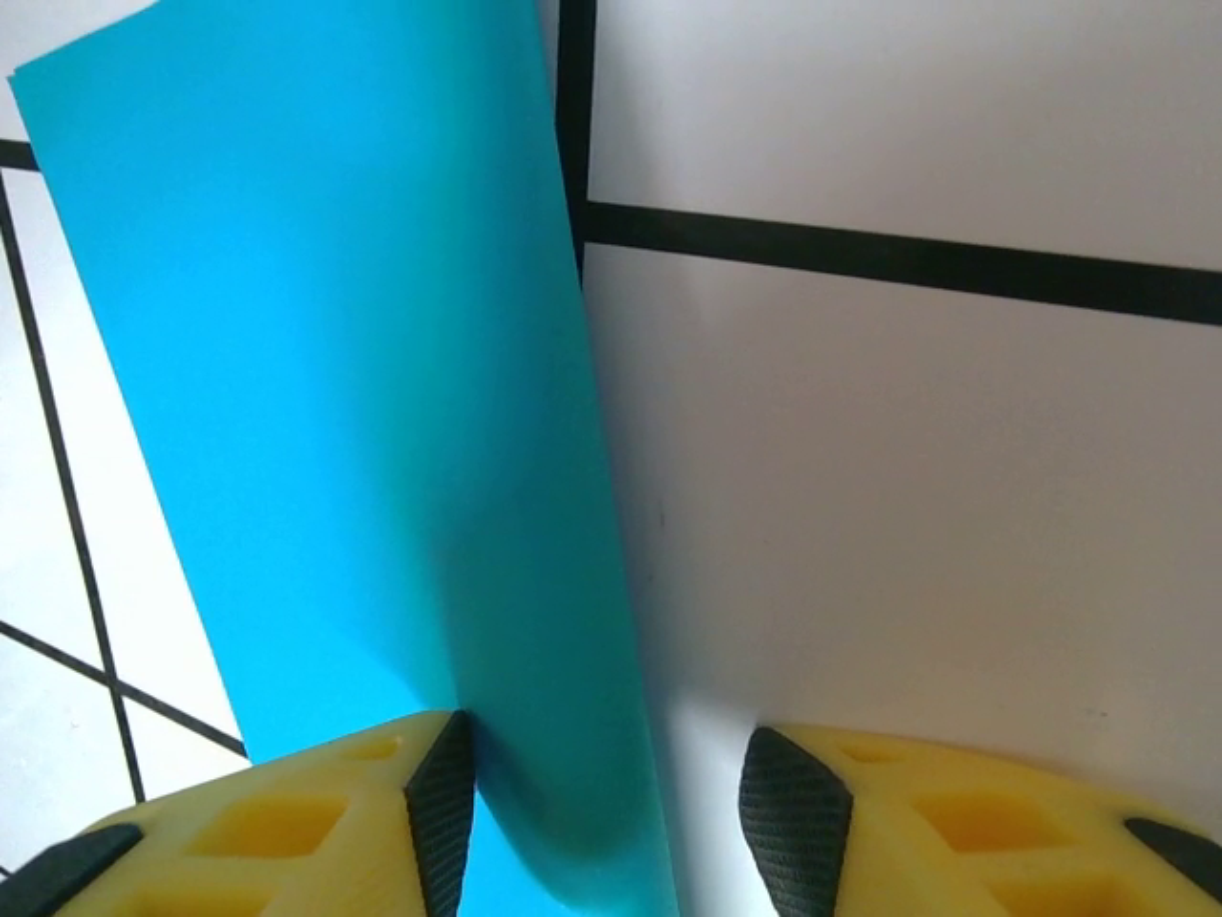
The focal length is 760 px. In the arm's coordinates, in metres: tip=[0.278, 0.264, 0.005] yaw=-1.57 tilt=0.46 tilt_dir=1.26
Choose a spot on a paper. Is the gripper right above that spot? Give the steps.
Paper: pixel (363, 404)
Going straight down, the gripper lands at: (627, 745)
Gap right in the picture ≈ -0.027 m
Gap up in the picture ≈ 0.043 m
Picture right, in the arm's axes = (cos(yaw), sin(yaw)) = (cos(-1.57), sin(-1.57)) = (0.001, -1.000)
Picture up, in the arm's axes = (-sin(yaw), cos(yaw)) = (1.000, 0.001)
Move = gap right * picture right + gap up * picture up = -0.027 * (0.001, -1.000) + 0.043 * (1.000, 0.001) = (0.043, 0.027) m
Goal = tip + move = (0.278, 0.264) + (0.043, 0.027) = (0.321, 0.291) m
Distance to move = sqrt(0.043^2 + 0.027^2) = 0.051 m
Lined up (within 0.02 m)? 0.051 >= 0.02, so no
